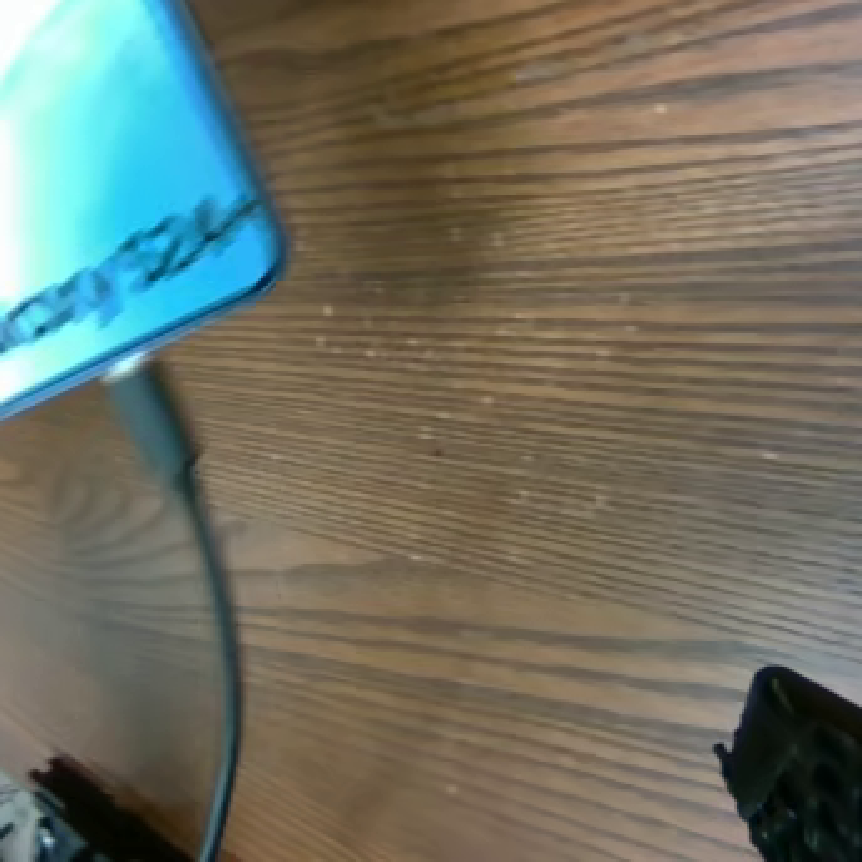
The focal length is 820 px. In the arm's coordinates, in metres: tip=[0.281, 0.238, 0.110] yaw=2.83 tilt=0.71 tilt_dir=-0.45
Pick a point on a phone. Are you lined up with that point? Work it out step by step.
Phone: at (18, 181)
Spot straight below the gripper: (704, 428)
Offset right in the picture ≈ -0.082 m
Offset up in the picture ≈ 0.055 m
Picture right, in the arm's axes = (cos(yaw), sin(yaw)) = (cos(2.83), sin(2.83)) = (-0.952, 0.307)
Picture up, in the arm's axes = (-sin(yaw), cos(yaw)) = (-0.307, -0.952)
Move = offset right × picture right + offset up × picture up = -0.082 × (-0.952, 0.307) + 0.055 × (-0.307, -0.952) = (0.061, -0.078) m
New position = tip + move = (0.281, 0.238) + (0.061, -0.078) = (0.342, 0.160) m
Length of the move = √(0.061² + (-0.078)²) = 0.099 m
Lined up (within 0.02 m)? 0.099 ≥ 0.02, so no
